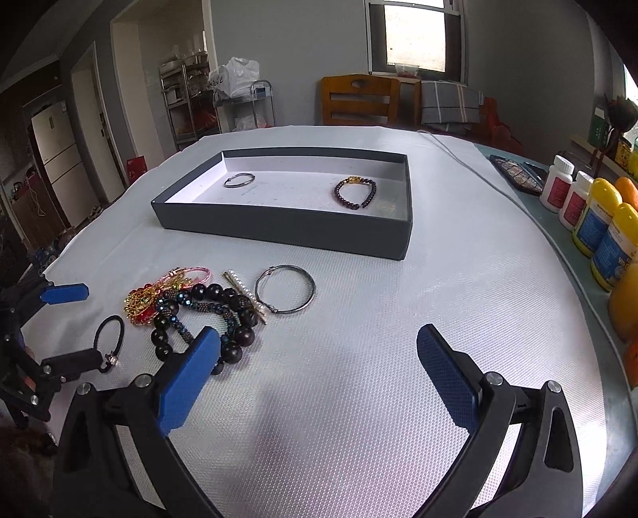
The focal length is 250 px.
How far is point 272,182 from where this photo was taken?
1.086ft

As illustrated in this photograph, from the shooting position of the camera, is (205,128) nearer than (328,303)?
No

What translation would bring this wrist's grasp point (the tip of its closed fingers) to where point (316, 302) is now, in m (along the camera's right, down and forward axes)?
(-0.001, -0.006, 0.052)

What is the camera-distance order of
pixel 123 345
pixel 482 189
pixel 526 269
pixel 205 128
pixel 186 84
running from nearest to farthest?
pixel 123 345, pixel 526 269, pixel 482 189, pixel 186 84, pixel 205 128

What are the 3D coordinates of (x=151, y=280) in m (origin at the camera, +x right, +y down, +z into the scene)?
(-0.168, 0.019, 0.209)

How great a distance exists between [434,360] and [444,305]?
9.6 cm

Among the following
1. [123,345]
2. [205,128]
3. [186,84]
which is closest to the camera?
[123,345]

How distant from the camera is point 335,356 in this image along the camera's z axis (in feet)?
0.488

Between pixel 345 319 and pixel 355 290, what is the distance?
0.091 ft

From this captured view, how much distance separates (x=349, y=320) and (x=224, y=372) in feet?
0.307

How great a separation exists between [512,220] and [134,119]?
2672 mm

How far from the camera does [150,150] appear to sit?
6.030 ft

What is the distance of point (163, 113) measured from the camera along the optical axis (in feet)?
6.028

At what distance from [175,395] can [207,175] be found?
35.3cm

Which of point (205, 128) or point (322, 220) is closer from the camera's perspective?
point (322, 220)

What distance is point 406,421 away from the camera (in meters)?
0.112

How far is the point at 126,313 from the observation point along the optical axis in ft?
0.584

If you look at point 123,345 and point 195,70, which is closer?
point 123,345

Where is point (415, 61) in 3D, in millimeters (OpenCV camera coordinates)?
(543, -1095, 919)

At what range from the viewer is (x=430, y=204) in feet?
0.895

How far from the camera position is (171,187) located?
0.276m

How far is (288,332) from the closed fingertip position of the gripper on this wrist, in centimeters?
4.2

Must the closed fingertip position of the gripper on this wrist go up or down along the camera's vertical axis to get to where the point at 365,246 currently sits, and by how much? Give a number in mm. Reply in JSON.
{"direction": "up", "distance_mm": 49}

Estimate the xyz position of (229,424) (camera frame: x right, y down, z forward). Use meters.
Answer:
(-0.051, 0.097, 0.116)

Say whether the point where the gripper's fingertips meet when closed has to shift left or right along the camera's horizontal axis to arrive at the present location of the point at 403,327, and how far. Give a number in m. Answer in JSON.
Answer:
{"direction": "right", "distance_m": 0.059}

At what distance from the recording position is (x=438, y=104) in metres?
0.861

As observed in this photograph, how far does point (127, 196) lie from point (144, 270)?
31.7cm
